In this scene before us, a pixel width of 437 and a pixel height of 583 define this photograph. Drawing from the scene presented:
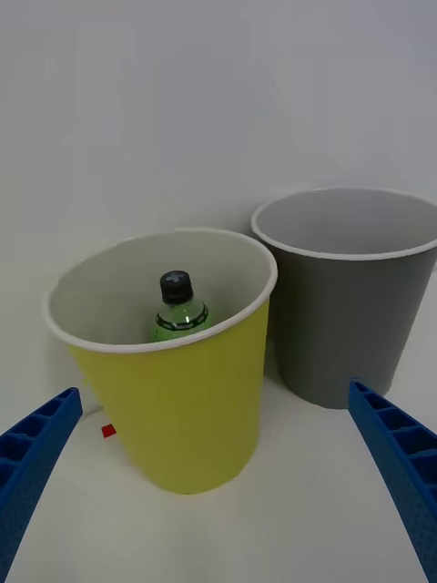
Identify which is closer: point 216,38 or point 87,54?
point 87,54

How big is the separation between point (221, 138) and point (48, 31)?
18.3cm

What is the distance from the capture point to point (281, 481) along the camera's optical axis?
384 mm

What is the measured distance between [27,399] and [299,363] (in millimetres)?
339

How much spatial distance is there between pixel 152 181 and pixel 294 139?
0.602 feet

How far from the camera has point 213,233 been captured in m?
0.39

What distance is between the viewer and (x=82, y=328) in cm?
34.5

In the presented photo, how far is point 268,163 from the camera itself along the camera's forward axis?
43.4cm

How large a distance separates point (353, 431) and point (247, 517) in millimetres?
161

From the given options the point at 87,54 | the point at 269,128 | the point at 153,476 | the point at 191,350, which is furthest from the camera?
the point at 269,128

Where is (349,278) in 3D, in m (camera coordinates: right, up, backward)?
(0.121, 0.014, -0.327)

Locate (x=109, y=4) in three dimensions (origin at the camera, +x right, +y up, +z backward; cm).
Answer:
(-9.5, 25.5, -31.2)

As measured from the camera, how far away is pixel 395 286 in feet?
1.09

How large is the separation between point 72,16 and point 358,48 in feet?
1.03

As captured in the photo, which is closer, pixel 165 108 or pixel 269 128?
pixel 165 108

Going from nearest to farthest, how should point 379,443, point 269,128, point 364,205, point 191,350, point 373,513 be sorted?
point 379,443 < point 191,350 < point 373,513 < point 269,128 < point 364,205

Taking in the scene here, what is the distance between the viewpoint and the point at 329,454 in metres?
0.40

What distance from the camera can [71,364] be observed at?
444 millimetres

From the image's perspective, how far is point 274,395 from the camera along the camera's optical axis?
485 mm

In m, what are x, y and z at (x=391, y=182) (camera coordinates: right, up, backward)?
(0.260, 0.166, -0.531)

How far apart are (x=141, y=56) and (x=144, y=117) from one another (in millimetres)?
52

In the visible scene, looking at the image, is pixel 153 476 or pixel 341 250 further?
pixel 341 250

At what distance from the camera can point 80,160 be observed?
1.137ft
